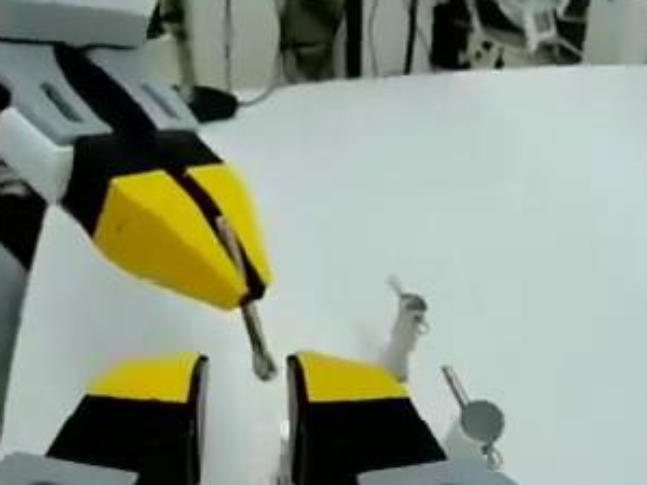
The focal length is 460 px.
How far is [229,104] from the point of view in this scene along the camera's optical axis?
479mm

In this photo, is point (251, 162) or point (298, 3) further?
point (298, 3)

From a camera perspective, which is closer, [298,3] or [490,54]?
[298,3]

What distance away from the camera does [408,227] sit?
1.150 ft

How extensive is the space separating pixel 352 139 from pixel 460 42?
202.4cm

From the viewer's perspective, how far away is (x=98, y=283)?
280mm

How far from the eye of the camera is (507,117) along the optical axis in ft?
1.713

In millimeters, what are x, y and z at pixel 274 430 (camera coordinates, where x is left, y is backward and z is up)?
(20, -218, -96)

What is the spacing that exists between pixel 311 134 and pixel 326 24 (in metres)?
1.744

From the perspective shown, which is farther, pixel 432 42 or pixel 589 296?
pixel 432 42

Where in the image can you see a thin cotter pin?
(249, 313)

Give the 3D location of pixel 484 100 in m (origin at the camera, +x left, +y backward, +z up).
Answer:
(-0.217, -0.558, 0.175)

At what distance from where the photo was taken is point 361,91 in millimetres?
556

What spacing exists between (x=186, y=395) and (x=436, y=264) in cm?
25.5

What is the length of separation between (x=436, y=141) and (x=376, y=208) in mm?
143

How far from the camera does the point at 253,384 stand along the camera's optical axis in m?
0.238

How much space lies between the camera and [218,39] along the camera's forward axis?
1.892 m

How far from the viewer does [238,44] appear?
1888mm
